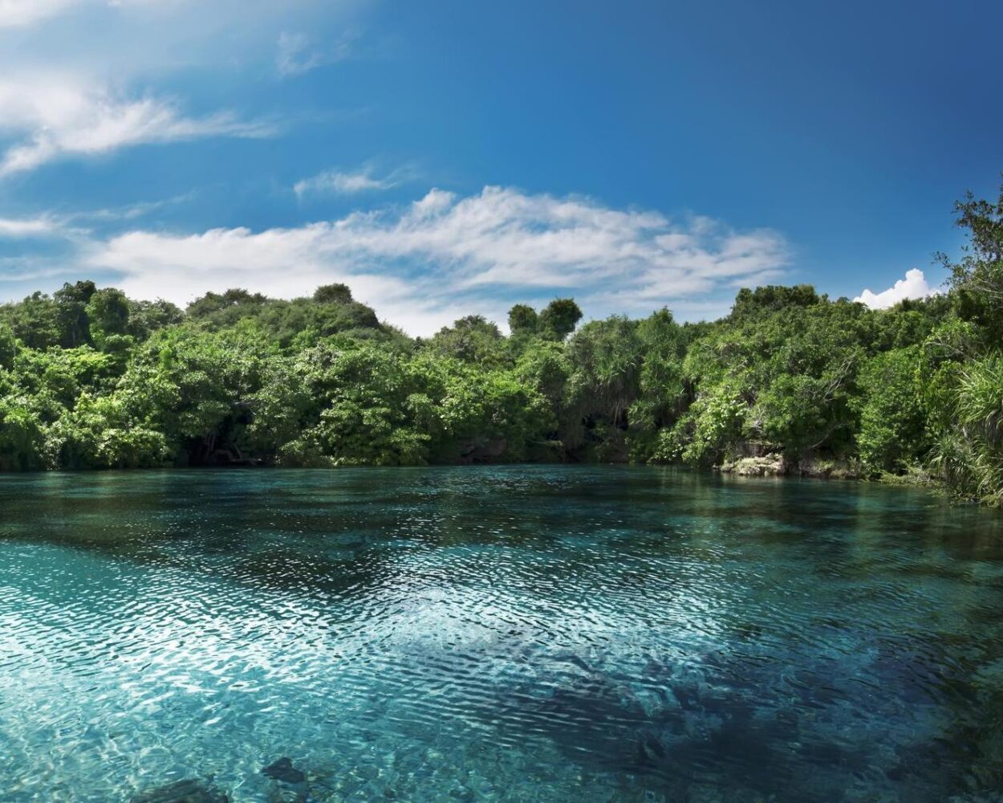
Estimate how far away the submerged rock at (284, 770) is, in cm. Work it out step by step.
Edges: (263, 767), (306, 779)
Actual span ≈ 34.1 cm
Apparent span = sqrt((306 - 263)^2 + (779 - 767)^2) = 45 px
Focal length ≈ 720 px
Distance = focal length * actual span / apparent span = 720 * 34.1 / 45 = 545.6 cm
